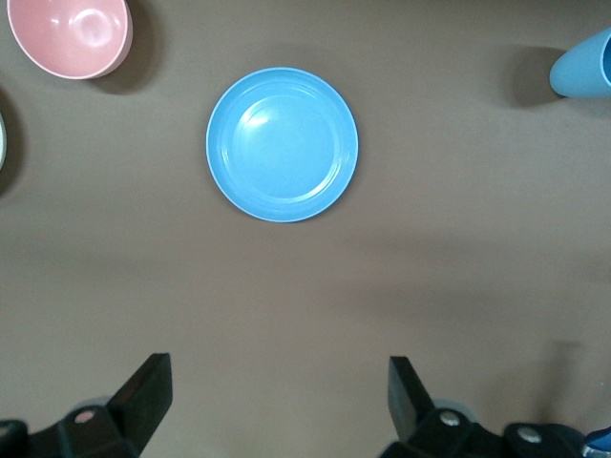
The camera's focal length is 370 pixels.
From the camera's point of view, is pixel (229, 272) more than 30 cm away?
yes
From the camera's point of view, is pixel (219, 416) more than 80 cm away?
no
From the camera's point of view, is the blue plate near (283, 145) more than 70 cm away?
no
